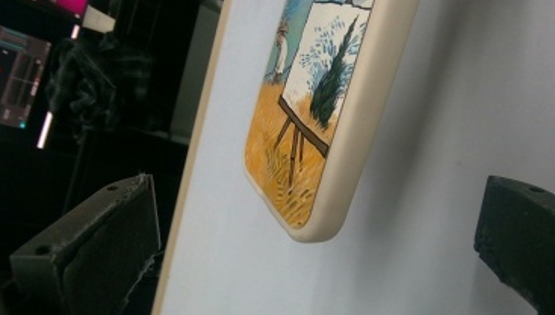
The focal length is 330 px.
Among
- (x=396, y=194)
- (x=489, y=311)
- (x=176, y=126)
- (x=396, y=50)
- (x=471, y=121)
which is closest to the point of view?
(x=396, y=50)

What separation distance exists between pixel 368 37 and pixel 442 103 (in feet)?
0.296

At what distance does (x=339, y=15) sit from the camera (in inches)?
3.99

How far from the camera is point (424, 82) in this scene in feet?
0.557

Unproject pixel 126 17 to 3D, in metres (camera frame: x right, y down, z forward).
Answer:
(-0.511, -0.473, 1.132)

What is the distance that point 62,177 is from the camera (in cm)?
122.2

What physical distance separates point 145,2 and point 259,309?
5.859 ft

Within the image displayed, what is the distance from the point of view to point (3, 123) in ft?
4.231

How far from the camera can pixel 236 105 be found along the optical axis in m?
0.350

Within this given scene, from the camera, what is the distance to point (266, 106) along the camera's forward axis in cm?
14.7

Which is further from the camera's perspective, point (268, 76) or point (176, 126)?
point (176, 126)

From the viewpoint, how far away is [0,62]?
1301mm

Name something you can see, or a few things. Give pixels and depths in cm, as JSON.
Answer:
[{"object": "case", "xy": [322, 120], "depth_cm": 10.3}]

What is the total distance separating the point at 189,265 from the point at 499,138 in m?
0.315

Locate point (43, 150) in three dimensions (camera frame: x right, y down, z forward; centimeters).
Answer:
(-84.0, -2.4, 119.5)

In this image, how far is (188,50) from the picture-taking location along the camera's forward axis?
1.733m

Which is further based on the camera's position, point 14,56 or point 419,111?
point 14,56

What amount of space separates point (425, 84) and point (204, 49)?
1749 millimetres
